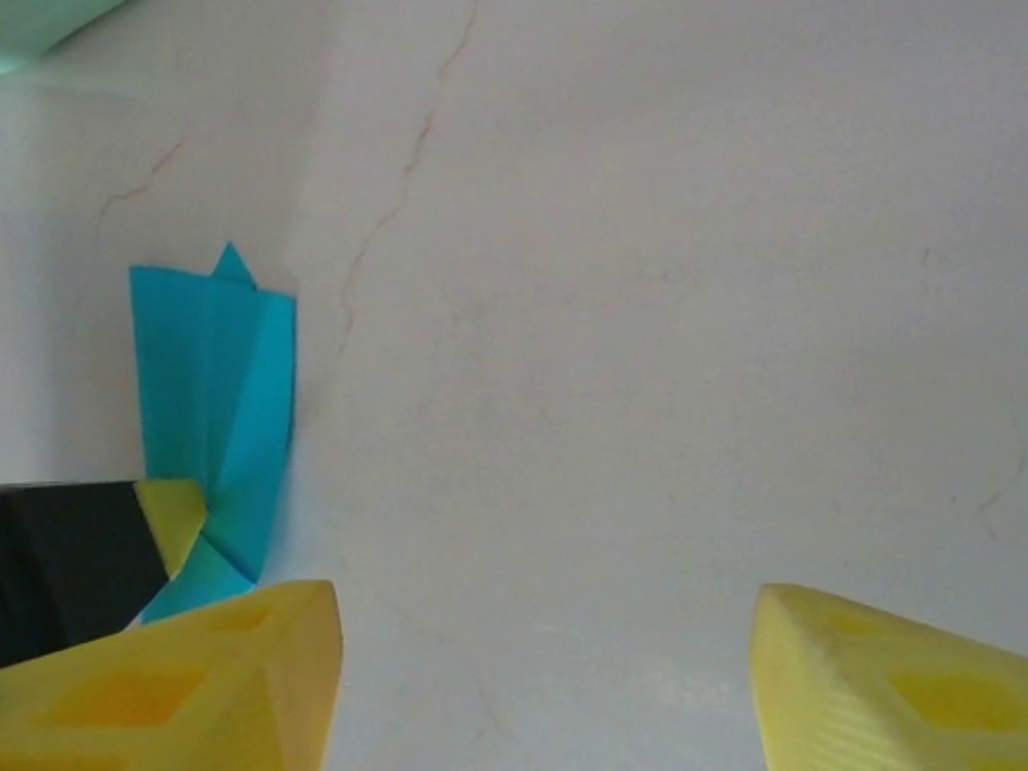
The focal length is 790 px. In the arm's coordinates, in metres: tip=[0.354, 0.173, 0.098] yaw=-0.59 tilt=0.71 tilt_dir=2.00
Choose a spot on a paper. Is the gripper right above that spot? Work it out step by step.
Paper: pixel (212, 334)
Spot straight below the gripper: (787, 465)
Offset right in the picture ≈ -0.210 m
Offset up in the picture ≈ 0.012 m
Picture right, in the arm's axes = (cos(yaw), sin(yaw)) = (cos(-0.59), sin(-0.59)) = (0.831, -0.556)
Picture up, in the arm's axes = (-sin(yaw), cos(yaw)) = (0.556, 0.831)
Move = offset right × picture right + offset up × picture up = -0.210 × (0.831, -0.556) + 0.012 × (0.556, 0.831) = (-0.168, 0.127) m
Target = tip + move = (0.354, 0.173) + (-0.168, 0.127) = (0.186, 0.300) m
Length of the move = √((-0.168)² + 0.127²) = 0.211 m
Lined up (within 0.02 m)? 0.211 ≥ 0.02, so no
